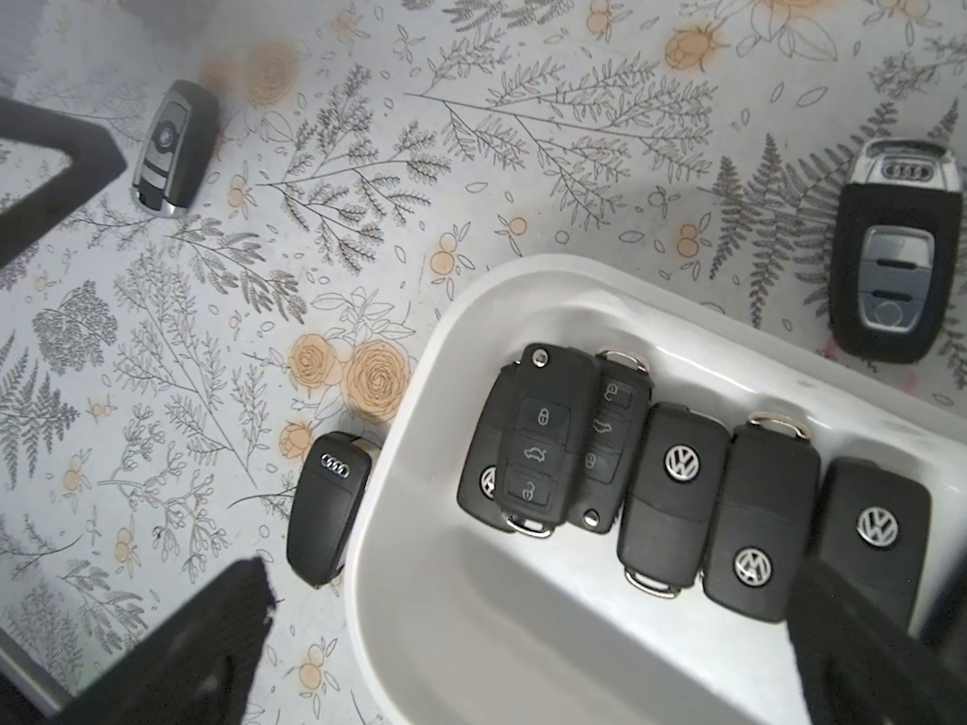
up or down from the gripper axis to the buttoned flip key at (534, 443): Down.
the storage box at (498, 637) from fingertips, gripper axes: Left 1.3 centimetres, down 14.1 centimetres, forward 8.1 centimetres.
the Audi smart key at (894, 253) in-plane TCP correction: Right 13.3 centimetres, up 0.9 centimetres.
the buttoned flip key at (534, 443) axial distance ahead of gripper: 9.9 centimetres.
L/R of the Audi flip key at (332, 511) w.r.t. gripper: Left.
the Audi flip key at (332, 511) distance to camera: 25.2 centimetres.
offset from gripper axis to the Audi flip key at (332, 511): Left 9.2 centimetres, down 11.3 centimetres.
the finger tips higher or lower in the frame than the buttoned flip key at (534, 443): Lower.
